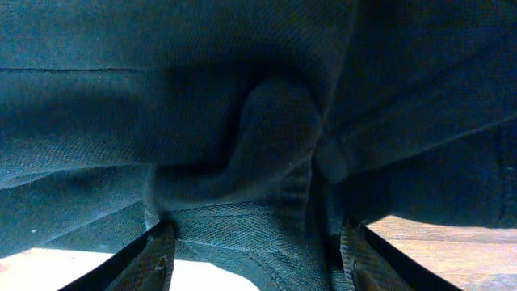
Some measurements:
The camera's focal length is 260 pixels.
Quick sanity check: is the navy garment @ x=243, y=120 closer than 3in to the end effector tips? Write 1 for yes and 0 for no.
1
